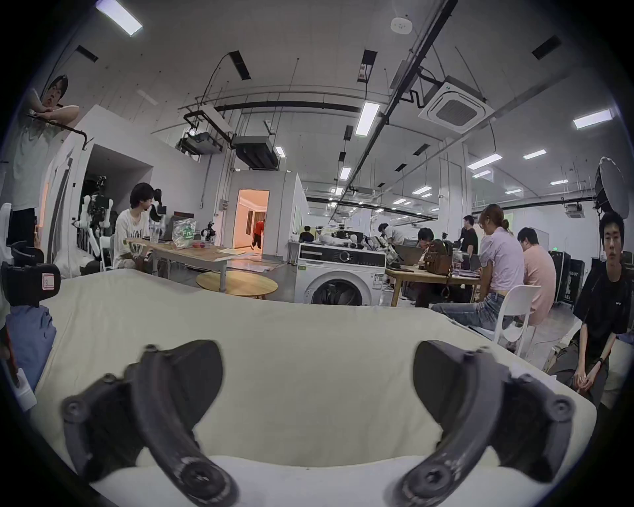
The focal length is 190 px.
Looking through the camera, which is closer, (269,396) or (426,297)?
(269,396)

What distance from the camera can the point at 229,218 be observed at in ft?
19.49

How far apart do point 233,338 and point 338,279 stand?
0.83m

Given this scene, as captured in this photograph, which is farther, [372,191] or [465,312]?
[372,191]

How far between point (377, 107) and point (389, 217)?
5274mm

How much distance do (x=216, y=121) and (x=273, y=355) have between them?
4.90m

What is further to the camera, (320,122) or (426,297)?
(320,122)

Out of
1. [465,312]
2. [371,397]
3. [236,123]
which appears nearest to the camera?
[371,397]

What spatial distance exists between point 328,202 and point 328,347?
24.010 ft

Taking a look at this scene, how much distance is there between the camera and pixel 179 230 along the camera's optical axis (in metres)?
0.95

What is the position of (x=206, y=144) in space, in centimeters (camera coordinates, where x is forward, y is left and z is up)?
(436.5, 329.6, 326.7)

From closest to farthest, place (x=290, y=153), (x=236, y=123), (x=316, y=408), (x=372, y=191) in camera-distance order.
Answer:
(x=316, y=408), (x=236, y=123), (x=290, y=153), (x=372, y=191)

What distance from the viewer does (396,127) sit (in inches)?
201.96

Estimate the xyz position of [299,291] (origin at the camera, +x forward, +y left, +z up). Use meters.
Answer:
(1.226, 0.112, -0.251)

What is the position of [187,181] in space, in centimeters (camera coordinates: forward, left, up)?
(457.2, 393.0, 219.3)

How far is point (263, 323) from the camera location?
0.63 m

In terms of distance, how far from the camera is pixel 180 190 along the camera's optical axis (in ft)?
14.18

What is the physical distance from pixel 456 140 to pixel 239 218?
741.2cm

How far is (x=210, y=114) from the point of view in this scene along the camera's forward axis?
2893 mm

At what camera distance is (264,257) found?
6.19m

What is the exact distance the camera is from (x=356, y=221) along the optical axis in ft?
24.43

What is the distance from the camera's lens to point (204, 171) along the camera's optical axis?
5.13m

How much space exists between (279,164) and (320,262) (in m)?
6.16
